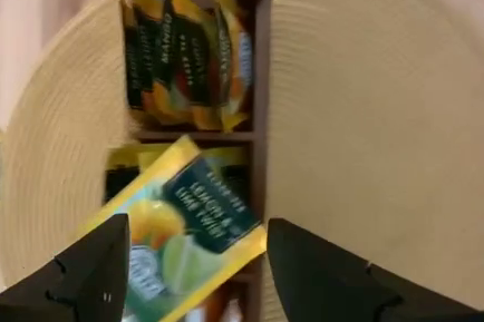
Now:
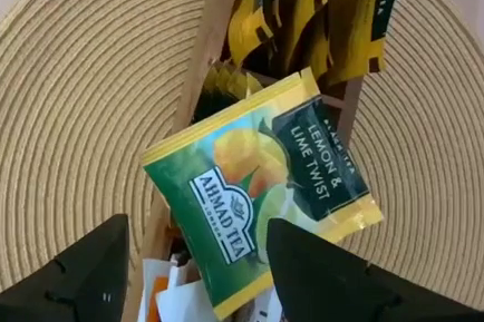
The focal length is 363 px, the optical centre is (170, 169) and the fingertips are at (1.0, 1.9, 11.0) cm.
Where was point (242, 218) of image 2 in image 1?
[149, 267]
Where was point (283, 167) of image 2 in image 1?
[177, 221]
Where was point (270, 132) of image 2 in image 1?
[160, 197]
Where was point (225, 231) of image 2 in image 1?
[138, 279]
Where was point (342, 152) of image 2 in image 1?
[229, 195]
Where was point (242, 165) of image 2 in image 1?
[141, 229]
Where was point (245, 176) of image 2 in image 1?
[146, 236]
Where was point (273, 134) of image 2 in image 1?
[163, 198]
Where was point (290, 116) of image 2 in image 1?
[175, 180]
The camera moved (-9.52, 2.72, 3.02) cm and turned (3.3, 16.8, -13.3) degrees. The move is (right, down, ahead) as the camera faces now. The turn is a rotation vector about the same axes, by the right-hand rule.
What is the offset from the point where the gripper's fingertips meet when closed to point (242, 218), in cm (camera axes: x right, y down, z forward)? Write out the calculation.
Match in image 1: (149, 267)
Lens distortion: small
Without the rotation = (149, 267) rotated by (-3.3, -16.8, 13.3) degrees = (9, 277)
Parallax in x = 9 − 242 = -233 px
Pixels from centre = 9 − 170 = -161 px
Depth = (focal length × move right − pixels from centre × move ahead) ÷ parallax = (363 × (-9.52) − (-161) × 3.02) ÷ (-233) = (-3455.76 − (-486.22)) ÷ (-233) = -2969.54 ÷ (-233) = 12.7 cm
Right of the camera = (x − centre x) × depth ÷ focal length = (242 − 170) × 12.7 ÷ 363 = 2.5 cm
Down from the camera = (y − centre y) × depth ÷ focal length = (218 − 169) × 12.7 ÷ 363 = 1.7 cm
From the fingertips = (right, down, depth) − fingertips = (2.5, 1.7, 12.7) − (1.0, 1.9, 11.0) = (1.5, -0.2, 1.7) cm
Between the fingers? no
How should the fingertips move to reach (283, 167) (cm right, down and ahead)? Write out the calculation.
Match in image 1: (177, 221)
Lens distortion: small
Without the rotation = (177, 221) rotated by (-3.3, -16.8, 13.3) degrees = (53, 233)
Parallax in x = 53 − 283 = -230 px
Pixels from centre = 53 − 170 = -117 px
Depth = (focal length × move right − pixels from centre × move ahead) ÷ parallax = (363 × (-9.52) − (-117) × 3.02) ÷ (-230) = (-3455.76 − (-353.34)) ÷ (-230) = -3102.42 ÷ (-230) = 13.5 cm
Right of the camera = (x − centre x) × depth ÷ focal length = (283 − 170) × 13.5 ÷ 363 = 4.2 cm
Down from the camera = (y − centre y) × depth ÷ focal length = (167 − 169) × 13.5 ÷ 363 = -0.1 cm
From the fingertips = (right, down, depth) − fingertips = (4.2, -0.1, 13.5) − (1.0, 1.9, 11.0) = (3.2, -2.0, 2.5) cm
Between the fingers? no
